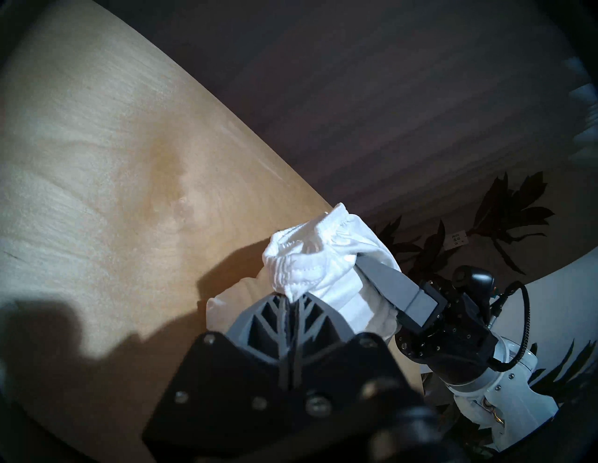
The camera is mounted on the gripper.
Which is closest to the camera between pixel (218, 87) and pixel (500, 165)? Reply in plain English.
Answer: pixel (218, 87)
Which is nearer to us in this shot, pixel (274, 74) or pixel (467, 187)? Reply in plain English.
Answer: That's pixel (274, 74).
Work out how far pixel (466, 327) is from the camera's viewpoint. Reply in plain English.
Answer: I'd estimate 16.2 centimetres.
What's the distance from my viewpoint to pixel (183, 85)? Reply in plain English.
Answer: 20.9 centimetres, roughly.
How distant is pixel (467, 187) from pixel (218, 87)? Reply in plain English.
Answer: The distance is about 131.5 centimetres.
Find the distance between pixel (364, 142) and the camera. Reply in plain English.
Answer: 93.7 centimetres, roughly.
Please give distance of pixel (274, 74) from pixel (183, 85). Reply in plain English.
Answer: approx 63.1 centimetres
